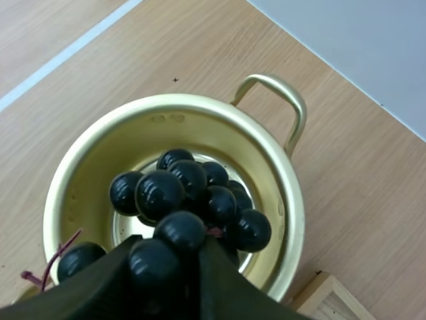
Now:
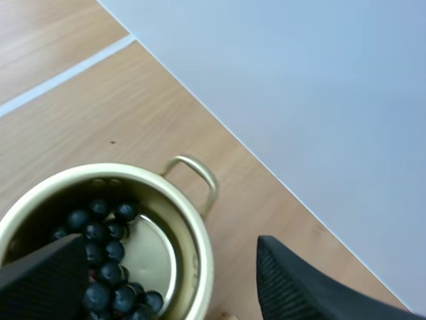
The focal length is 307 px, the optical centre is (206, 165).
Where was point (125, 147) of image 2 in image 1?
[189, 84]
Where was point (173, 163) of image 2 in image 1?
[247, 86]
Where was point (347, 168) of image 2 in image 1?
out of view
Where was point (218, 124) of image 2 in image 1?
[299, 46]
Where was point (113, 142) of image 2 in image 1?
[176, 80]
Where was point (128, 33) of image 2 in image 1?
out of view
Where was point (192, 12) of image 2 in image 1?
out of view
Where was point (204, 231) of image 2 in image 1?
[291, 169]
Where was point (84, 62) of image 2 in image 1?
out of view
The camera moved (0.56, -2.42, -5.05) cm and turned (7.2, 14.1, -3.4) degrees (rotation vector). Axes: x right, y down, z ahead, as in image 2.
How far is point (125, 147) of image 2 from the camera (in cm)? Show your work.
Match in image 1: (189, 84)
Lens distortion: small
Without the rotation = (189, 84) rotated by (-7.2, -14.1, 3.4) degrees = (116, 119)
Parallax in y = 119 - 147 = -28 px
Pixels from centre = 119 - 165 = -46 px
Depth = (focal length * move down - pixels from centre * move ahead) / parallax = (307 * (-2.42) - (-46) * (-5.05)) / (-28) = (-742.94 - 232.3) / (-28) = -975.24 / (-28) = 34.8 cm
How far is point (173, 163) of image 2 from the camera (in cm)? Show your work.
Match in image 1: (247, 86)
Lens distortion: small
Without the rotation = (247, 86) rotated by (-7.2, -14.1, 3.4) degrees = (174, 127)
Parallax in y = 127 - 163 = -36 px
Pixels from centre = 127 - 165 = -38 px
Depth = (focal length * move down - pixels from centre * move ahead) / parallax = (307 * (-2.42) - (-38) * (-5.05)) / (-36) = (-742.94 - 191.9) / (-36) = -934.84 / (-36) = 26.0 cm
